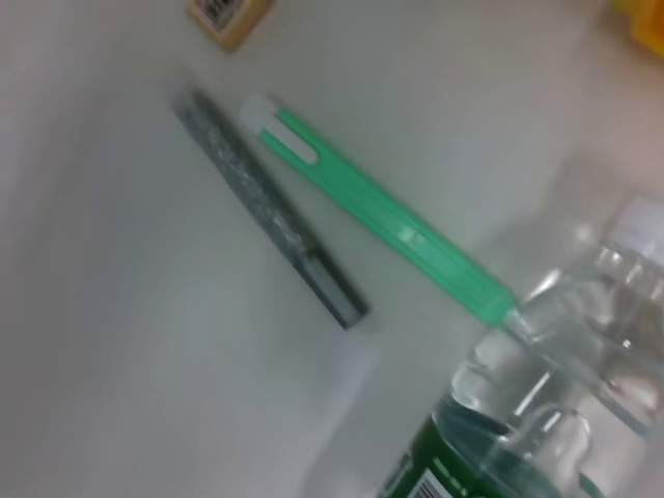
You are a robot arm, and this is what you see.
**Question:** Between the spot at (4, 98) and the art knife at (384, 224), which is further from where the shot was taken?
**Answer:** spot at (4, 98)

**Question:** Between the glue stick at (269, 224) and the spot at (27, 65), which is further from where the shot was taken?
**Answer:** spot at (27, 65)

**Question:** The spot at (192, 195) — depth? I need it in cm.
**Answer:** 25.6

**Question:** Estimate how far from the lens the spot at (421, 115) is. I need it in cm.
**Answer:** 23.1

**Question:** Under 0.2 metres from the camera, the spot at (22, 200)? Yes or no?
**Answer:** No

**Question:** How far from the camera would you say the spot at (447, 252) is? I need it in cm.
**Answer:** 22.2

